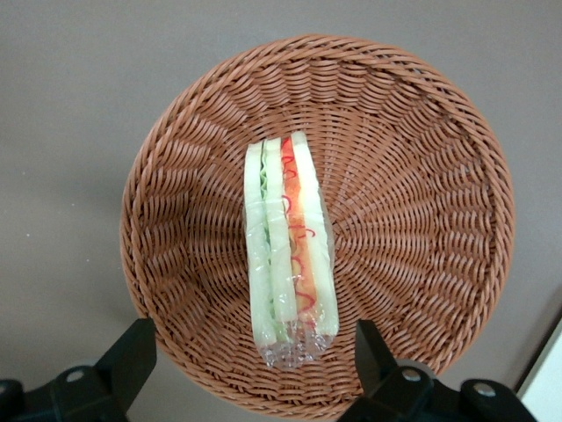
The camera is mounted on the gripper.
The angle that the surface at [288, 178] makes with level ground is 43°.
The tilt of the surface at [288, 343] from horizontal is 9°.
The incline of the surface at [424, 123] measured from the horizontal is 66°.
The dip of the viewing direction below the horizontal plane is 80°.
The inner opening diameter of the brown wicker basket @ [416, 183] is 27.0 centimetres.
